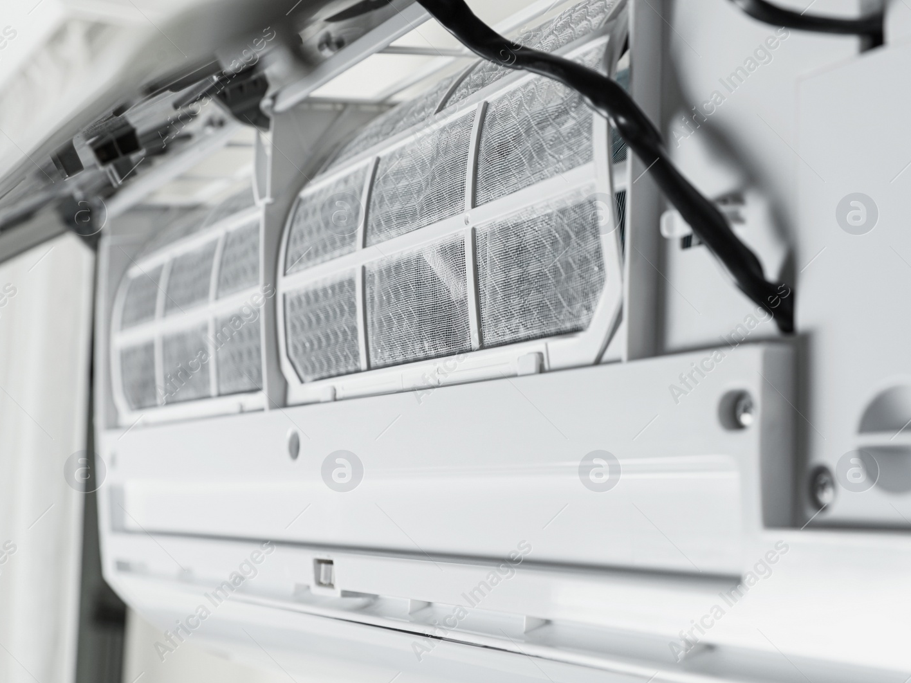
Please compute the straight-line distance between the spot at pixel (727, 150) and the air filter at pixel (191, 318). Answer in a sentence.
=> Measured in 3D, the distance from the spot at pixel (727, 150) to the air filter at pixel (191, 318) is 58.9 cm.
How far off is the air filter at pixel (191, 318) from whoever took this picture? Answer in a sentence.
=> The distance between the lens and the air filter at pixel (191, 318) is 118.0 cm.
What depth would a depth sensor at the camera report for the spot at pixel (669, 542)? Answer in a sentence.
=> The distance from the camera to the spot at pixel (669, 542) is 72.4 cm.
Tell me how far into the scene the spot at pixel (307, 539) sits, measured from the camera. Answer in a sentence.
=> Along the camera's viewing axis, the spot at pixel (307, 539) is 101.4 cm out.
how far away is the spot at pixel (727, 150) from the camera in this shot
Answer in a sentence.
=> The camera depth at the spot at pixel (727, 150) is 72.8 cm.
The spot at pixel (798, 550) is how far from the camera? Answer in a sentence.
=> The spot at pixel (798, 550) has a depth from the camera of 66.0 cm.
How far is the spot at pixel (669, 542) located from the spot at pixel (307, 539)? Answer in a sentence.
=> The Euclidean distance from the spot at pixel (669, 542) to the spot at pixel (307, 539) measures 36.6 cm.
